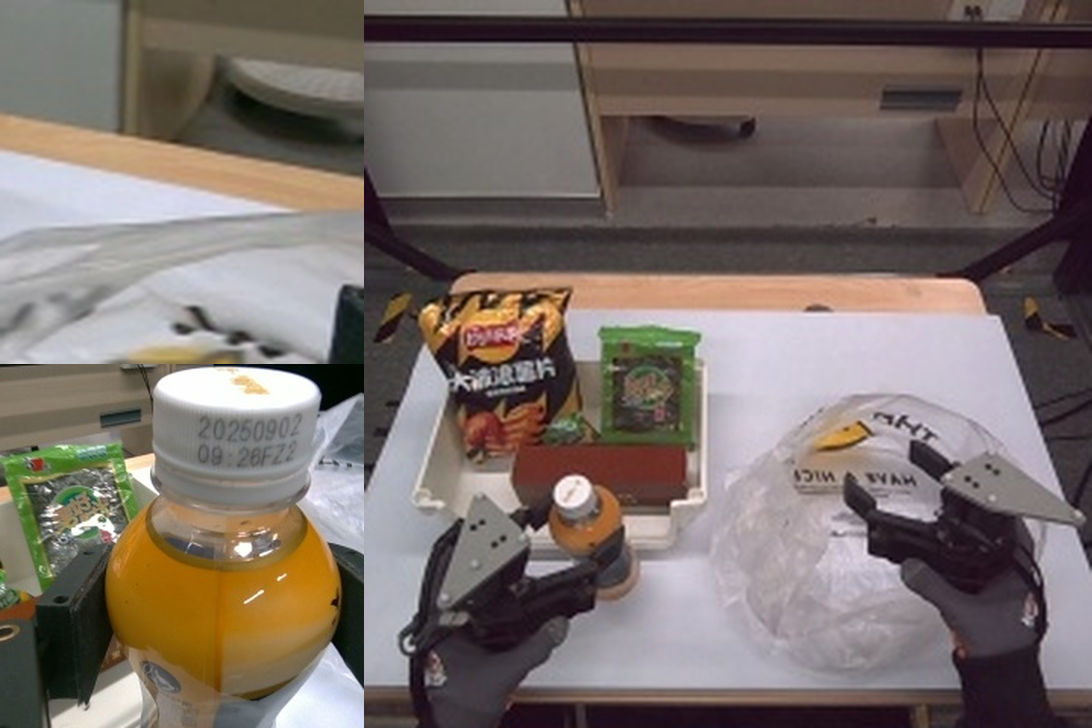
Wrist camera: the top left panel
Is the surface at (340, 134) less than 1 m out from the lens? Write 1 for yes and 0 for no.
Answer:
0
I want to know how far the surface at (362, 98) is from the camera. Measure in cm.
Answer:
~197.0 cm
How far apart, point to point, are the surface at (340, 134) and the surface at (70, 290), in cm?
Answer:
~183.6 cm
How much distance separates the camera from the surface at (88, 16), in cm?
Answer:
~157.5 cm
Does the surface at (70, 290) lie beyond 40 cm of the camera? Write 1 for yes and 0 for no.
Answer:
0
